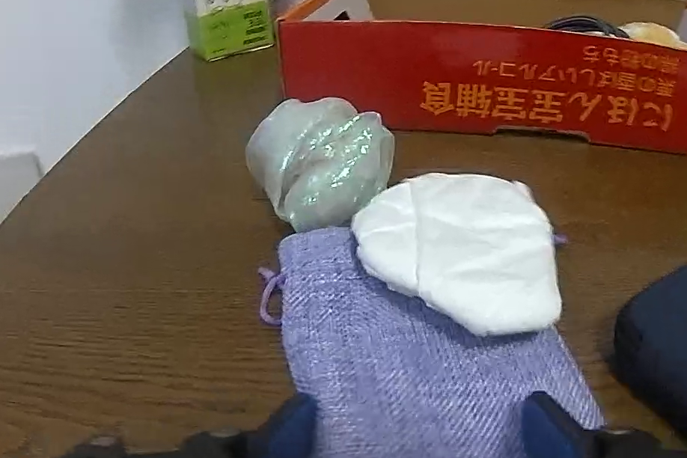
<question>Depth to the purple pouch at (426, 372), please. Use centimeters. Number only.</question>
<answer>17.4</answer>
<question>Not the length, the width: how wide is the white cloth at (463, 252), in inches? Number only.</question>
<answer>2.7</answer>
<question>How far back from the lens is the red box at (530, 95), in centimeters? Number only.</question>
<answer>31.3</answer>
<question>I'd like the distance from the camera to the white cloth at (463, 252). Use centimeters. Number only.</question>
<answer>19.3</answer>
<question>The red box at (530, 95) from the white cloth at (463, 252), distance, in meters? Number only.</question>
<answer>0.162</answer>
